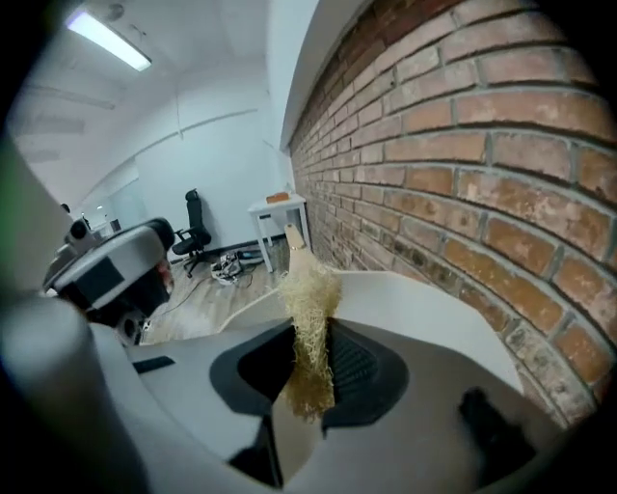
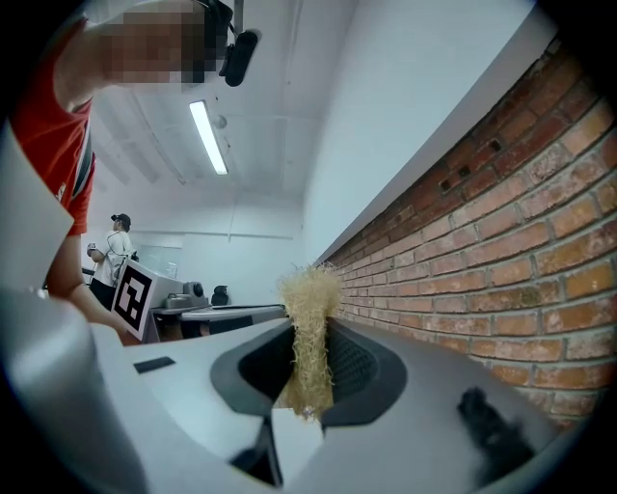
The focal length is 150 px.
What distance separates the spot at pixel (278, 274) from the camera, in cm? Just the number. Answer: 257.6
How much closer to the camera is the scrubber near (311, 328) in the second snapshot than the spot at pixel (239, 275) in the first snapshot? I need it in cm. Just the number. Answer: 160.5
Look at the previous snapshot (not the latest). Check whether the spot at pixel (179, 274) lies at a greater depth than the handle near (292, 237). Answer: yep
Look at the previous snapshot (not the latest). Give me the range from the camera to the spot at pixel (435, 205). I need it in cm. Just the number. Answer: 21.9
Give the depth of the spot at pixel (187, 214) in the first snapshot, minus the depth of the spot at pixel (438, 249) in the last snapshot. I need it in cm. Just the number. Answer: 157.3
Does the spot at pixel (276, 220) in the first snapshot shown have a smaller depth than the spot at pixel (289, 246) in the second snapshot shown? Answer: yep
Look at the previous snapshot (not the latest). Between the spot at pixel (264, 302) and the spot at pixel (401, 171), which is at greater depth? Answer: spot at pixel (401, 171)
